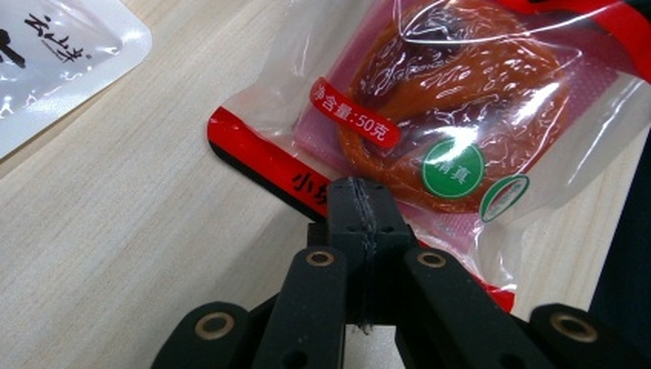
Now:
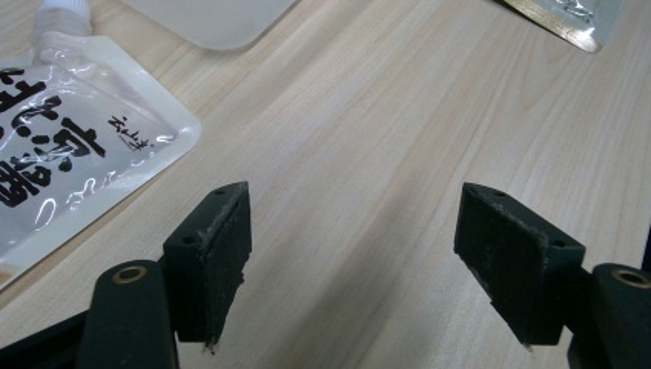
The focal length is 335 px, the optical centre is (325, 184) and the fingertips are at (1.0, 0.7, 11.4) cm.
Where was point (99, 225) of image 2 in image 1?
[27, 152]
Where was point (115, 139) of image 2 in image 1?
[38, 45]
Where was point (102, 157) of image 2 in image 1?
[21, 68]
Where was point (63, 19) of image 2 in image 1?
out of view
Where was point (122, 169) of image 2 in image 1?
[49, 86]
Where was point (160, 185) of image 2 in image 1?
[102, 106]
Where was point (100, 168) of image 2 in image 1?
[19, 82]
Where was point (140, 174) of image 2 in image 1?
[73, 94]
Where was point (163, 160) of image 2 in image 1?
[103, 76]
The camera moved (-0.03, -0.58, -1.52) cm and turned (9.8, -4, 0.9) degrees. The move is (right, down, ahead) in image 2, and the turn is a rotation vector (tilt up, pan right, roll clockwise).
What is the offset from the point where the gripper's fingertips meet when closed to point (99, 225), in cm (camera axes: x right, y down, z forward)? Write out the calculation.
Same point in image 1: (27, 152)
Lens distortion: small
Without the rotation = (27, 152) rotated by (-9.8, 4, -0.9) degrees = (67, 214)
Shift in x = 67 - 99 = -32 px
Pixels from centre = 67 - 325 = -258 px
Depth = (focal length * move right - pixels from centre * move ahead) / shift = (335 * (-0.03) - (-258) * (-1.52)) / (-32) = (-10.05 - 392.16) / (-32) = -402.21 / (-32) = 12.6 cm
Right of the camera = (x - centre x) * depth / focal length = (99 - 325) * 12.6 / 335 = -8.5 cm
Down from the camera = (y - centre y) * depth / focal length = (225 - 184) * 12.6 / 335 = 1.5 cm
Offset = (right, down, depth) - fingertips = (-8.5, 1.5, 12.6) - (1.0, 0.7, 11.4) = (-9.5, 0.8, 1.2) cm
Between the fingers? no
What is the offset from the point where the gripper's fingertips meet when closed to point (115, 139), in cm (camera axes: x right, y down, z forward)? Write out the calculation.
Same point in image 1: (38, 45)
Lens distortion: small
Without the rotation = (38, 45) rotated by (-9.8, 4, -0.9) degrees = (88, 117)
Shift in x = 88 - 115 = -27 px
Pixels from centre = 88 - 325 = -237 px
Depth = (focal length * move right - pixels from centre * move ahead) / shift = (335 * (-0.03) - (-237) * (-1.52)) / (-27) = (-10.05 - 360.24) / (-27) = -370.29 / (-27) = 13.7 cm
Right of the camera = (x - centre x) * depth / focal length = (115 - 325) * 13.7 / 335 = -8.6 cm
Down from the camera = (y - centre y) * depth / focal length = (139 - 184) * 13.7 / 335 = -1.8 cm
Offset = (right, down, depth) - fingertips = (-8.6, -1.8, 13.7) - (1.0, 0.7, 11.4) = (-9.6, -2.5, 2.3) cm
Between the fingers? no
